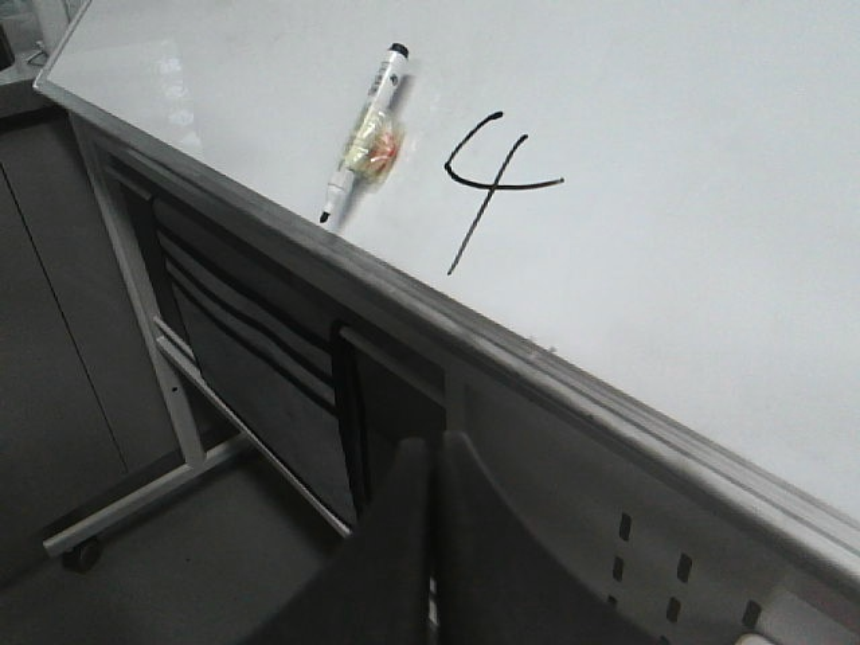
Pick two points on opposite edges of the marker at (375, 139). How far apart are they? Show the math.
Real size ≈ 3.0 cm
Opposite edges: (353, 129), (395, 148)
Size in the image = √((395 − 353)² + (148 − 129)²) = 46 px
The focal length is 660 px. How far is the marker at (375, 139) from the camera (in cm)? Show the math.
Depth = focal length × real size / size in the image = 660 × 3.0 / 46 = 43.0 cm
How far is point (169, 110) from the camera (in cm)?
63.9
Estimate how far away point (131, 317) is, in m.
1.150
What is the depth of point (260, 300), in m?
0.683
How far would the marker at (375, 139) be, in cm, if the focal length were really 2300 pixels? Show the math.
Depth = focal length × real size / size in the image = 2300 × 3.0 / 46 = 150.0 cm
